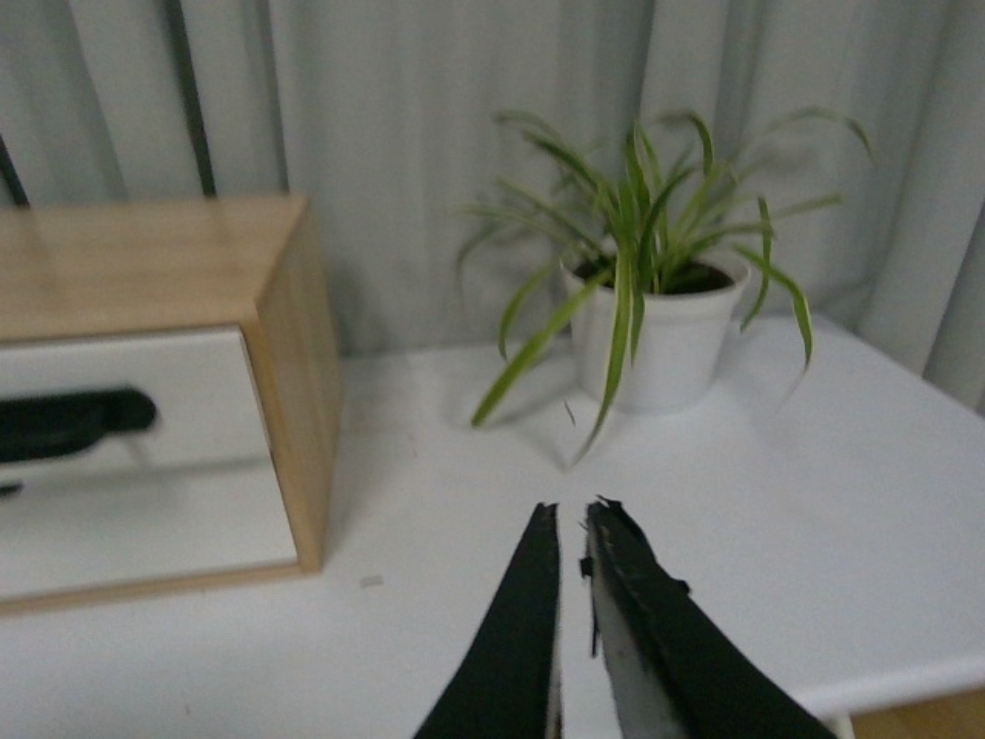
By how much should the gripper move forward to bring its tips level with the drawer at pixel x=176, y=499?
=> 213 millimeters
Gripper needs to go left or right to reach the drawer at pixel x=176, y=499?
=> left
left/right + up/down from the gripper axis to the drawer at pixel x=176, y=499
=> 206 millimeters left and 186 millimeters down
